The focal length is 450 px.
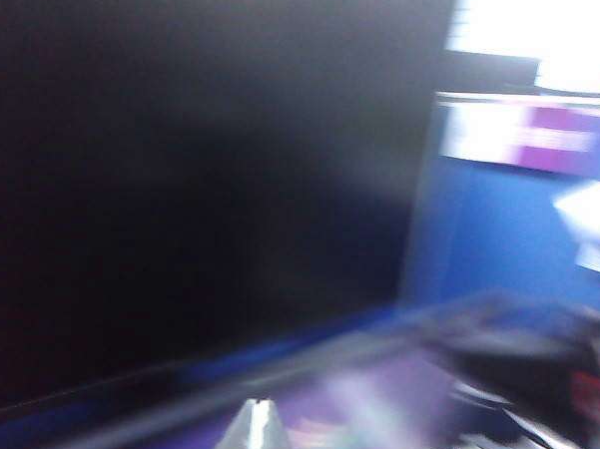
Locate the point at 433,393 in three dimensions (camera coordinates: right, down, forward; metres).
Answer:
(0.169, 0.214, 0.575)

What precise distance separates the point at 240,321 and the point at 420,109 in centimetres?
28.0

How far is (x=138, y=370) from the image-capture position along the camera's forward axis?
370 mm

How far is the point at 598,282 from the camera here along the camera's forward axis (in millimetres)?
577

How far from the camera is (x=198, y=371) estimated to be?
595 mm

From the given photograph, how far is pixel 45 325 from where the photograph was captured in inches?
12.37

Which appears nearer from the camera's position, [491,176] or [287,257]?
[287,257]

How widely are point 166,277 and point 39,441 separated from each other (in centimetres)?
24.5

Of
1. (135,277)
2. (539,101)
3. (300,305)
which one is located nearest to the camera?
(135,277)

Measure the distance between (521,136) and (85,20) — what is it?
1.875 ft

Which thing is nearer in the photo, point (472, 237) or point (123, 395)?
point (123, 395)

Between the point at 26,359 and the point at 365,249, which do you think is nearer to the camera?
the point at 26,359

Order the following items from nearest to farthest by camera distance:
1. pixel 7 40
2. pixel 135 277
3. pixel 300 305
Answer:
1. pixel 7 40
2. pixel 135 277
3. pixel 300 305

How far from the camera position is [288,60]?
1.176 feet

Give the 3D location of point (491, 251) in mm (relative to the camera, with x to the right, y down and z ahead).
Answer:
(291, 42, 690)

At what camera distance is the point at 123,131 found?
302mm

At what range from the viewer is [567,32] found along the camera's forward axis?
1.102m

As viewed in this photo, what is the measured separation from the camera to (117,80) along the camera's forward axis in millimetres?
290

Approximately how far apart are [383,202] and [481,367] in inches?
9.79

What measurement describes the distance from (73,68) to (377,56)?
0.836 feet

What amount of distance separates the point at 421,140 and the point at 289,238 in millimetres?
187

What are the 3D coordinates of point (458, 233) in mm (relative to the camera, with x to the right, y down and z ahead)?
(256, 15, 731)

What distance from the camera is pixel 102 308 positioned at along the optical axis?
1.096ft
